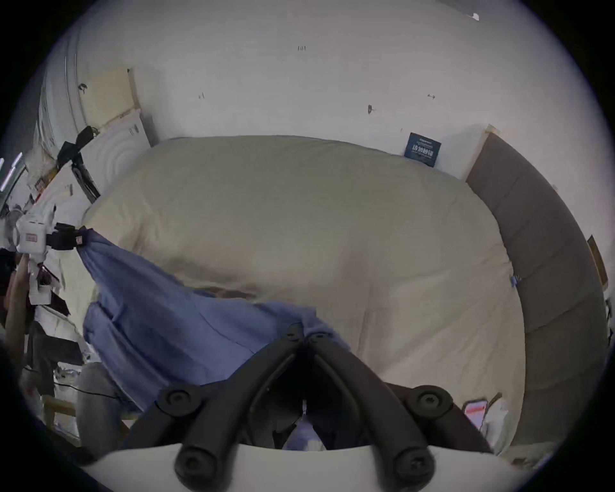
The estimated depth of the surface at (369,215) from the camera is 456mm.
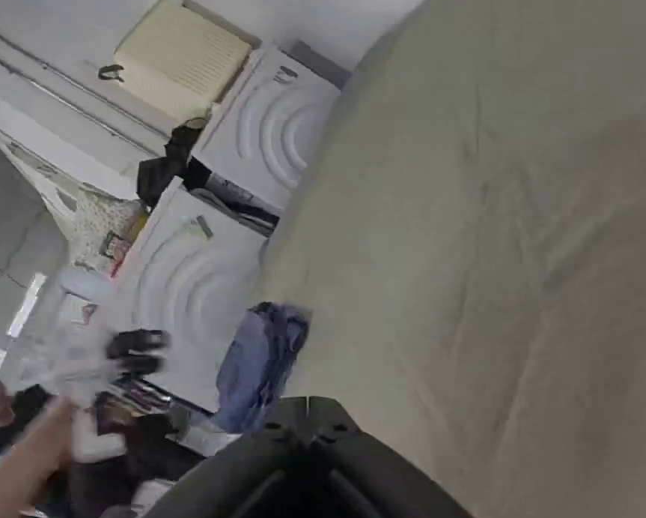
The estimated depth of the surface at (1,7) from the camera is 1755mm.
